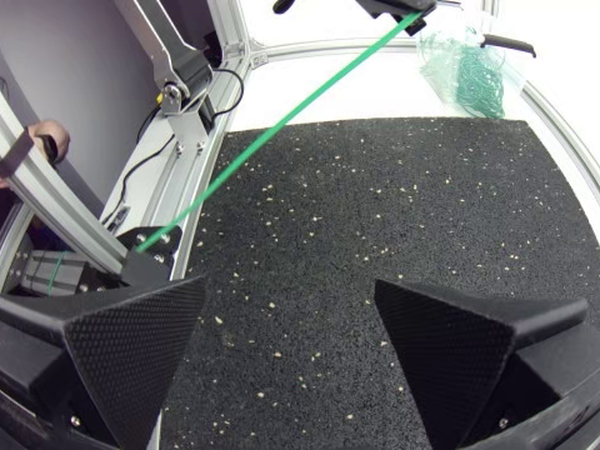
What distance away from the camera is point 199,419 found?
0.222 metres

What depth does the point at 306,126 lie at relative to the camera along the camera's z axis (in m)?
0.456

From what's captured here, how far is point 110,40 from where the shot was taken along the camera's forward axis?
3.987 feet

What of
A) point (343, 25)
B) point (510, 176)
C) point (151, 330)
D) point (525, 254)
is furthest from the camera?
point (343, 25)

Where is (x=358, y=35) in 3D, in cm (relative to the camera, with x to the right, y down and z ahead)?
(16.5, -52.0, 64.7)

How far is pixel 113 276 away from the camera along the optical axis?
243mm

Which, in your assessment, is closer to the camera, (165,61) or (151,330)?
(151,330)

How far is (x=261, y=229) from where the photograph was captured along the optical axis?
0.348 meters

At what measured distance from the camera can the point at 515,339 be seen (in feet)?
0.127

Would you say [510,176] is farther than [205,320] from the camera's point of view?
Yes

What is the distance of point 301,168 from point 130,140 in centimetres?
167.0

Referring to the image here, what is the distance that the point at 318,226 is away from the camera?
338mm

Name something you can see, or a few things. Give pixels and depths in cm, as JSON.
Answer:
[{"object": "bin", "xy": [474, 75], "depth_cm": 36.7}]

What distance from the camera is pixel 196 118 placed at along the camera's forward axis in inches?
15.87

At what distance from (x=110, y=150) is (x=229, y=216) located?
1.497 metres

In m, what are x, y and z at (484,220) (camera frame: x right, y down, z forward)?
(0.233, -0.003, 0.305)

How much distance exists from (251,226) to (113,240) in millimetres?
170

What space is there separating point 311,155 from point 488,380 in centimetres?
39.3
